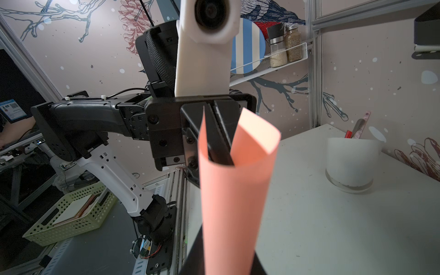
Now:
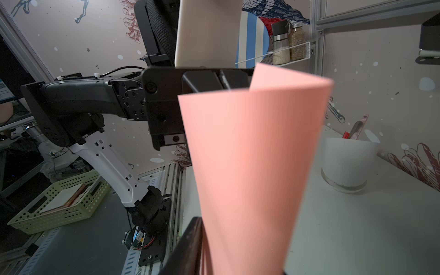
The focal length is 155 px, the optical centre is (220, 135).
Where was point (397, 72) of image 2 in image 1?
[397, 67]
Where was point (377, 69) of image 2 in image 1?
[376, 65]
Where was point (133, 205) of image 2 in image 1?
[139, 214]
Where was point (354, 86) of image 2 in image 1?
[355, 83]
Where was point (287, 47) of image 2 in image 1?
[284, 49]
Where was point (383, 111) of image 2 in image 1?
[387, 106]
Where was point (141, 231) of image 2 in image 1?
[148, 239]
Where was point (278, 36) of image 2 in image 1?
[274, 39]
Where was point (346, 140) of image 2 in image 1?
[348, 139]
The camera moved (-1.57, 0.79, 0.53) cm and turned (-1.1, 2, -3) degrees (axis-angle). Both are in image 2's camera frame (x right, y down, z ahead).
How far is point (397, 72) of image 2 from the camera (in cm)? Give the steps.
Match in image 1: (397, 67)
Lens distortion: small
Without the rotation = (397, 67) rotated by (1.1, -2, 3) degrees = (390, 75)
Disparity in x = 390 - 397 = -7 px, too small to triangulate
Estimated depth ~ 44.5 cm
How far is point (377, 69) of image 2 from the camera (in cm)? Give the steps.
Match in image 1: (376, 65)
Lens distortion: small
Without the rotation = (376, 65) rotated by (1.1, -2, 3) degrees = (370, 72)
Disparity in x = 370 - 377 = -7 px, too small to triangulate
Estimated depth ~ 49.0 cm
